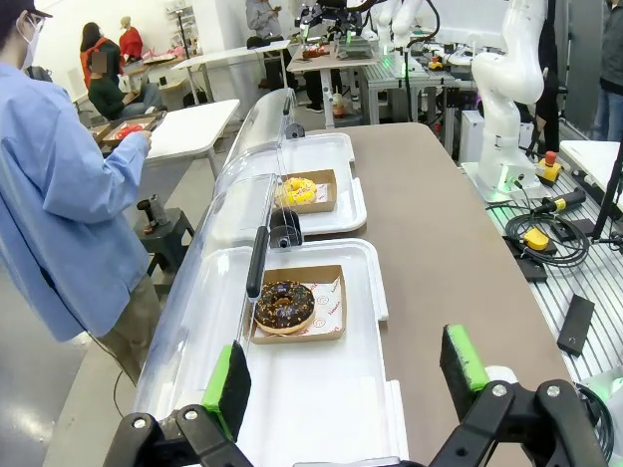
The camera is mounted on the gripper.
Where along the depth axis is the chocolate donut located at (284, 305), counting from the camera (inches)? 20.4 in or so.
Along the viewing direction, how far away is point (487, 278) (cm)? About 54.3 cm from the camera.
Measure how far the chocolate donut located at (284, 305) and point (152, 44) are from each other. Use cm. approx 468.7 cm
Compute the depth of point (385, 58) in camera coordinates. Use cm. Close to 257.1 cm.
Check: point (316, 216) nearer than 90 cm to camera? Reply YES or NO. YES.
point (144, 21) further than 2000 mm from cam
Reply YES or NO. YES.
